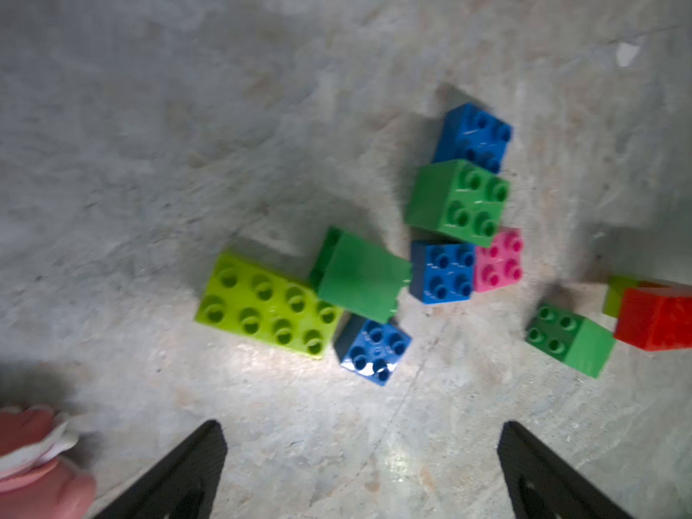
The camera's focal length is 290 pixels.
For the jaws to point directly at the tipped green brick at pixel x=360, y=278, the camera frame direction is up.
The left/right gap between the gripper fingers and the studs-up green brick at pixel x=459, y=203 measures 5 cm right.
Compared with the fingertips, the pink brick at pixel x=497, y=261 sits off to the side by 8 cm right.
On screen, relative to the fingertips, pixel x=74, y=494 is lower.
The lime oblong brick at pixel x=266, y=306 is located 7 cm from the end effector's fingertips.
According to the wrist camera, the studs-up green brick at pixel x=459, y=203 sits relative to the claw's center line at 5 cm up.
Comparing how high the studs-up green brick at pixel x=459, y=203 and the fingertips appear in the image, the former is higher.
